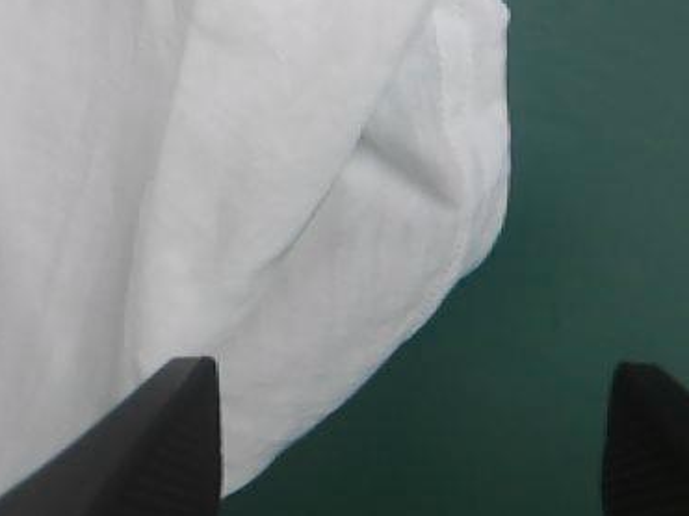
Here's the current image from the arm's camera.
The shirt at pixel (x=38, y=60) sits 21.4 centimeters from the camera.
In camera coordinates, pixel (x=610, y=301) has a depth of 22.2 centimeters.
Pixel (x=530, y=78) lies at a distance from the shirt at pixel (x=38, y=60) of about 11.4 centimeters.
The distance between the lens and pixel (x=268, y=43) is 19.9 centimeters.
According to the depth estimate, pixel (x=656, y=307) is 22.1 centimeters from the camera.
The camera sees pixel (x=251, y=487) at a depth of 23.3 centimeters.
